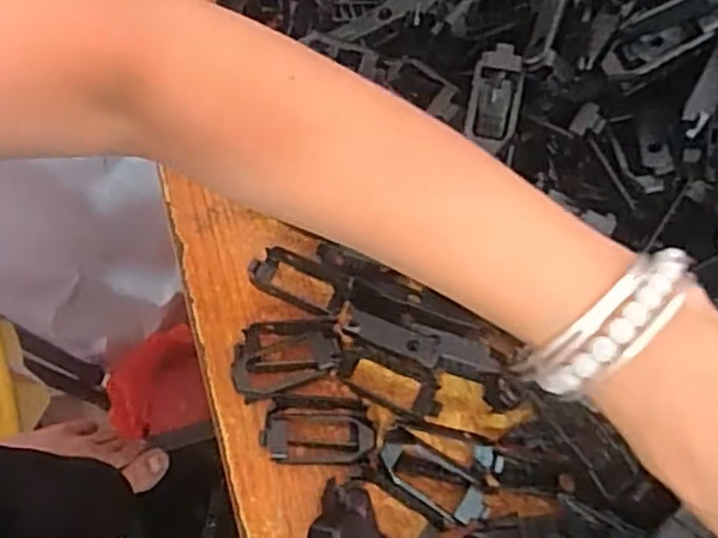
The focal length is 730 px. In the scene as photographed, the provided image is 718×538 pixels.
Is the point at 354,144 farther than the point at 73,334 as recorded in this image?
No

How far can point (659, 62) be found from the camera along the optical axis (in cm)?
32.4

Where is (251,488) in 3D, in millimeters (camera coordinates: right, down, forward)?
(-50, 100, 326)

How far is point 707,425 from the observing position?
0.224 meters

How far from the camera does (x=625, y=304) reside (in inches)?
9.06

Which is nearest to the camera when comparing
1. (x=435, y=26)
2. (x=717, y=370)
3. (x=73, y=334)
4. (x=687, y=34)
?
(x=717, y=370)

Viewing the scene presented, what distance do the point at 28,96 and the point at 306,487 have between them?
202 mm

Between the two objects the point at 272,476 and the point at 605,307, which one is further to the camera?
the point at 272,476

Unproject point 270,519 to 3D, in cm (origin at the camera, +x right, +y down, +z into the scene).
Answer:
(-4.0, 11.2, 32.0)

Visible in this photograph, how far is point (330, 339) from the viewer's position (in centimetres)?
34.4

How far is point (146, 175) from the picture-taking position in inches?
33.19

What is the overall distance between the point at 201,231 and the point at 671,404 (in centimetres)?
24.0

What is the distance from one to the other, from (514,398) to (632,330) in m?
0.112

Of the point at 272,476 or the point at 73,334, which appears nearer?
the point at 272,476

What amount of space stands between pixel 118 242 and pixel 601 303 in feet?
2.278

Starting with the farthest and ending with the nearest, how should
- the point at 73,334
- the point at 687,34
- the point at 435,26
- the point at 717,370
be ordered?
1. the point at 73,334
2. the point at 435,26
3. the point at 687,34
4. the point at 717,370

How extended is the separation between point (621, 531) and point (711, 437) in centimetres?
9.8

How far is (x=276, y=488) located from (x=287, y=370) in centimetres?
5.4

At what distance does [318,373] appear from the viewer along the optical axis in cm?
34.2

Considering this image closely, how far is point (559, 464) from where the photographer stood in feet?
1.055

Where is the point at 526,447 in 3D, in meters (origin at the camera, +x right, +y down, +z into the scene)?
(0.072, 0.079, 0.328)

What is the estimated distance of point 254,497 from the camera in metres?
0.324

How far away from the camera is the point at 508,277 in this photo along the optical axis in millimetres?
235
